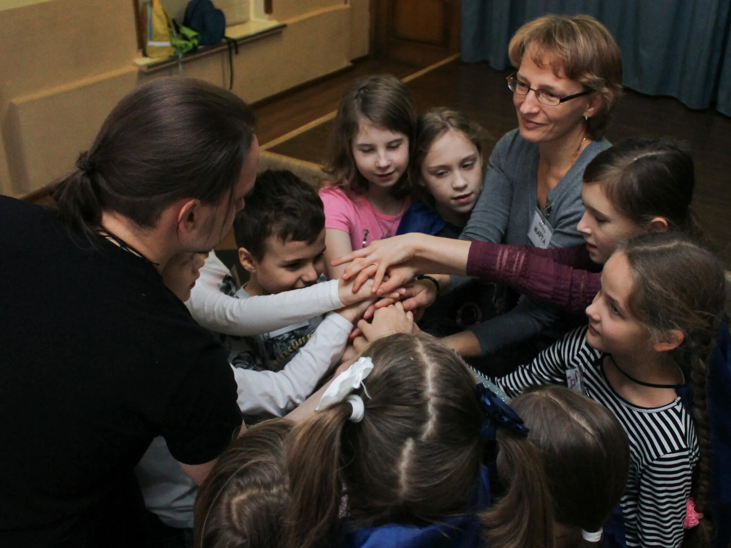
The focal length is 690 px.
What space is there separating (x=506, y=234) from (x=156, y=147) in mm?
1083

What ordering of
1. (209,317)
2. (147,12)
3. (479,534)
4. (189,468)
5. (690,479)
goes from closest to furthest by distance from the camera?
(479,534) → (189,468) → (690,479) → (209,317) → (147,12)

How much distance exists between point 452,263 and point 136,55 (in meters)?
3.19

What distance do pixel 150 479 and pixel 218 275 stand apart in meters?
0.55

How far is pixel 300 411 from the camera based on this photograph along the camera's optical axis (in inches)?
54.0

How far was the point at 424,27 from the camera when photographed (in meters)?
5.86

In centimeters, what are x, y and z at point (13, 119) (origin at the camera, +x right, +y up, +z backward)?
(-177, 78, -352)

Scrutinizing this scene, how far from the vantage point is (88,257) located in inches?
40.2

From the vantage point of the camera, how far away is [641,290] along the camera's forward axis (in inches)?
49.4

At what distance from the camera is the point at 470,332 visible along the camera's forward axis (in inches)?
66.4

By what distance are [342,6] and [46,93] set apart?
8.97ft

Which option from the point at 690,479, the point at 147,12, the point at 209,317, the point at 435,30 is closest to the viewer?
the point at 690,479

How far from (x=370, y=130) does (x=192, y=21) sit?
3035 millimetres

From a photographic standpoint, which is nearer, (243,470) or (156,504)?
(243,470)

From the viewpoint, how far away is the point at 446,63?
5.46 m

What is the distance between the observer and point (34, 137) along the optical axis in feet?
11.9

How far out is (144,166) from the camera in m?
1.04

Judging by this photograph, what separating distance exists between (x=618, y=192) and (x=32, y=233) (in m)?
1.11

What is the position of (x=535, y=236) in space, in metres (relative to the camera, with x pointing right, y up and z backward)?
(0.43, 0.09, -1.74)

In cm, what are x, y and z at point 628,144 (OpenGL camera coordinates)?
(57, 28, -148)

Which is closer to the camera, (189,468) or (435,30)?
(189,468)

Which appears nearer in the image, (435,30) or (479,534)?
(479,534)

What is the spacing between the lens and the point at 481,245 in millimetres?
1586
